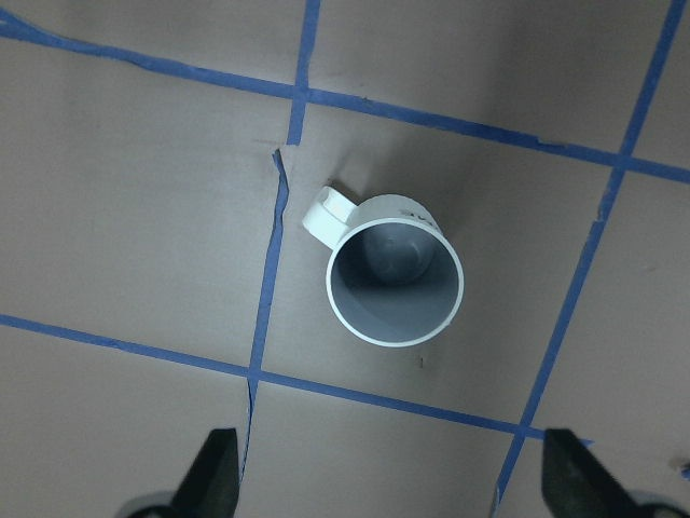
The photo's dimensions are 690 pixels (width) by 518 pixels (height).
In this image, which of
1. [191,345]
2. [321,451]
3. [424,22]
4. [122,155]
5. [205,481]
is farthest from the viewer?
[321,451]

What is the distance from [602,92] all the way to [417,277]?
0.188 meters

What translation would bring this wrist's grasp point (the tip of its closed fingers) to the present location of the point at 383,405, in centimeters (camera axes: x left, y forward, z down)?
(-1.8, 27.9, 7.1)

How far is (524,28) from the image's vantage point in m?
0.341

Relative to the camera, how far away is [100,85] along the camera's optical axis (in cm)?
36.6

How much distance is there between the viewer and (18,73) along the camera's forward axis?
36.7 cm

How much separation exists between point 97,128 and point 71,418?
26.8 cm

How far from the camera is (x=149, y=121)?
1.223 ft

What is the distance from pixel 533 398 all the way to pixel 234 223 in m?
0.292

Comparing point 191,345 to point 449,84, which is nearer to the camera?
point 449,84

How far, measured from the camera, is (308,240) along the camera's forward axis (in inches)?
15.60

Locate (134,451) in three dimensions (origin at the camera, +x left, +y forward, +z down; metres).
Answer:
(0.203, 0.468, 0.182)

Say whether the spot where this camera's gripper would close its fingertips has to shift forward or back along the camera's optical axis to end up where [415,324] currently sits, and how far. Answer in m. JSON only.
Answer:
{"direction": "forward", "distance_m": 0.174}

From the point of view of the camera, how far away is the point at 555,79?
350 millimetres

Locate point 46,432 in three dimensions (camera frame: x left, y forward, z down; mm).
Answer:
(284, 466, 163)

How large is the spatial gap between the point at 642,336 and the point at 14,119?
20.58 inches

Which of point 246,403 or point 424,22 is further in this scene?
point 246,403

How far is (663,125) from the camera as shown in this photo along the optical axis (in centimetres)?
35.5

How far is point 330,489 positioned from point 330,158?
309 mm

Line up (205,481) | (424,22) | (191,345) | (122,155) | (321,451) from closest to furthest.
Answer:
(205,481), (424,22), (122,155), (191,345), (321,451)

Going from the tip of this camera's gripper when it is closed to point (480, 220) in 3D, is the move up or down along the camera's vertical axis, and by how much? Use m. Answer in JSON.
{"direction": "up", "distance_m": 0.087}

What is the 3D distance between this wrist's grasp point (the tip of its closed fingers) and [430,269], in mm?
241

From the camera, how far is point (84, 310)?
42.4cm

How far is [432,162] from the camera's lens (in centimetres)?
37.2

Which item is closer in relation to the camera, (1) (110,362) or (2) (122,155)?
(2) (122,155)

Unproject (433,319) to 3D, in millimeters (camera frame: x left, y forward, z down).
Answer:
(-55, 323, 40)

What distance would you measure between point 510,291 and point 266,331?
0.204m
